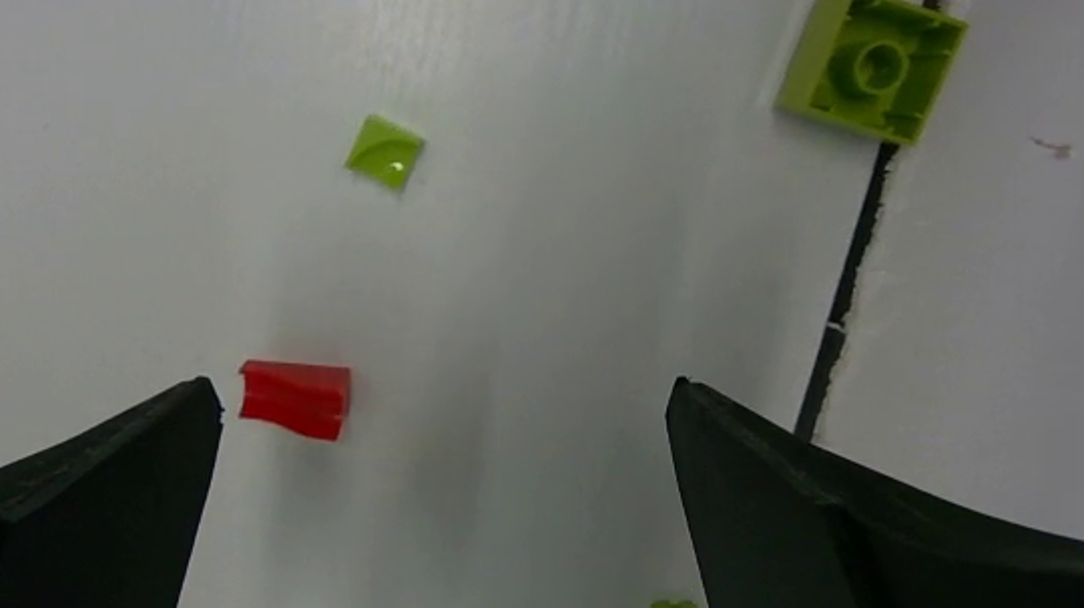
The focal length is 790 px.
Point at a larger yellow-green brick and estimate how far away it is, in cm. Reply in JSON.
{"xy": [868, 63], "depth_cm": 20.1}
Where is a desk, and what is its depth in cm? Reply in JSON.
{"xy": [125, 59], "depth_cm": 21.5}
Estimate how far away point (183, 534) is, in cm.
13.2
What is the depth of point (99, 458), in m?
0.103
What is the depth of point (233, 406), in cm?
24.2
